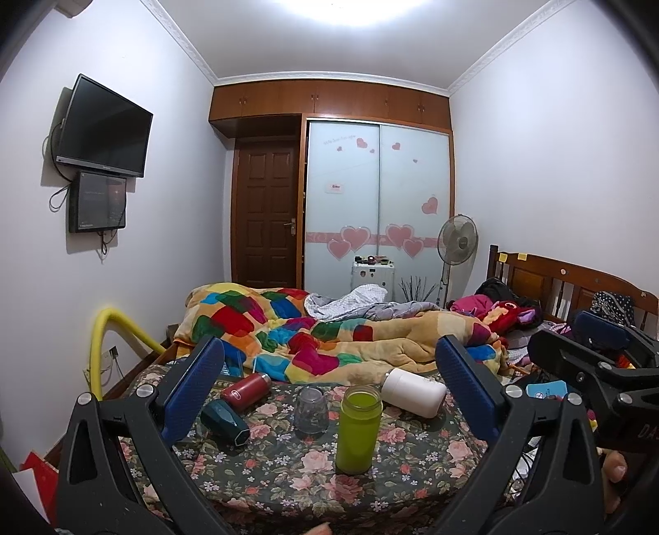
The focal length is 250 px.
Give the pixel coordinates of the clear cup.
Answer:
(311, 409)

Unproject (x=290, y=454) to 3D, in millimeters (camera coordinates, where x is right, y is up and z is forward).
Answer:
(-72, -349, 365)

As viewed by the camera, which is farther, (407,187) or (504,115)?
(407,187)

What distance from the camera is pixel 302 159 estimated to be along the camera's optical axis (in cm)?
222.6

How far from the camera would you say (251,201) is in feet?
9.53

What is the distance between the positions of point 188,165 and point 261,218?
46.83 inches

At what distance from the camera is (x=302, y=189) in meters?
2.28

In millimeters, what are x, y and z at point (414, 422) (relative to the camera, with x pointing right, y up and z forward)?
(180, -336, 444)

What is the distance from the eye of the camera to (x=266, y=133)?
264.6 centimetres

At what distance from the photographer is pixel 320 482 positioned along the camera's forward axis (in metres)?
0.31

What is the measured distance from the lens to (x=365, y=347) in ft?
3.00

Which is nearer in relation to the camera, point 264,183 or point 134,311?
point 134,311

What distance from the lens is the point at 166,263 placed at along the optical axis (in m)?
1.68

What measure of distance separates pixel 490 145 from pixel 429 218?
3.225ft

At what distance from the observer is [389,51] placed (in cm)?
156.5

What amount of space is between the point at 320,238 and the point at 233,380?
184.0 cm

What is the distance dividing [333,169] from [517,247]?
174.7 cm
